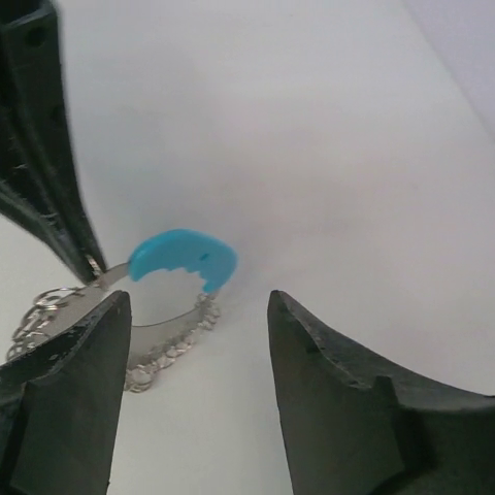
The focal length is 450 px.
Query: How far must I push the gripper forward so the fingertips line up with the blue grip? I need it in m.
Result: About 0.091 m, forward only.
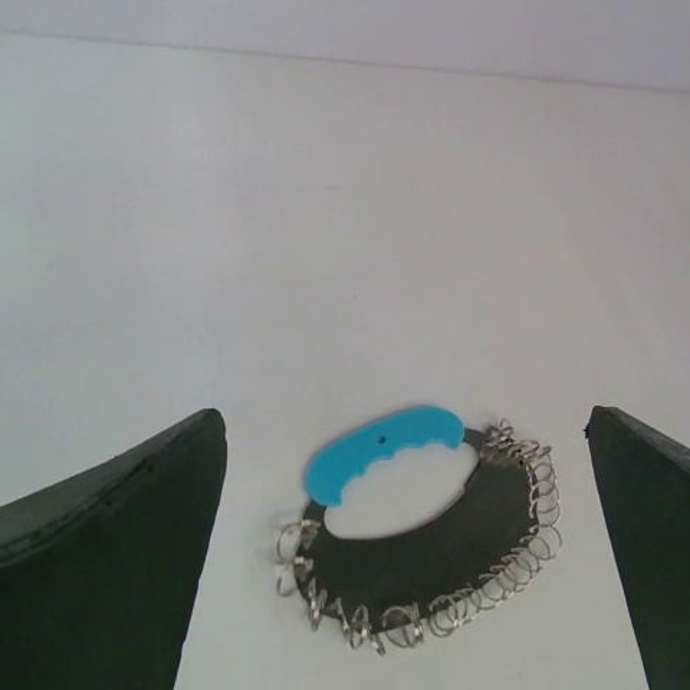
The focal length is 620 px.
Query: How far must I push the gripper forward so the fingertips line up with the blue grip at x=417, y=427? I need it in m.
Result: About 0.146 m, forward only.
